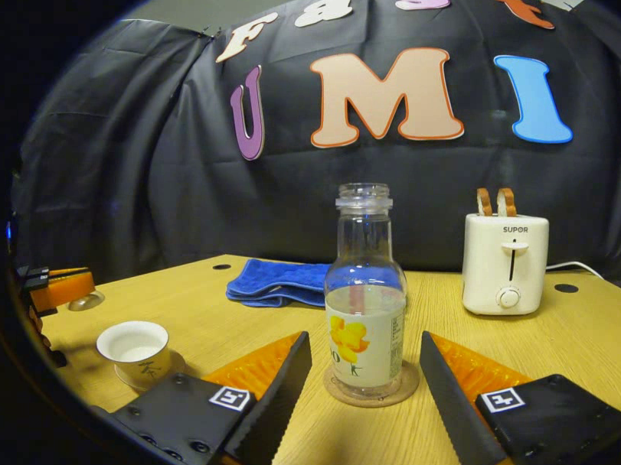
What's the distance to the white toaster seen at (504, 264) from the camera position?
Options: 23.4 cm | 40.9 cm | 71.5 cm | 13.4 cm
23.4 cm
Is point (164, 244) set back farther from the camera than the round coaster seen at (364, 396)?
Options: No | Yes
Yes
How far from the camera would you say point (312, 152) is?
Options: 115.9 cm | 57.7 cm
57.7 cm
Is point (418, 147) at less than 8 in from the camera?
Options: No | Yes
No
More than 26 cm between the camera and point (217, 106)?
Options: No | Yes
Yes
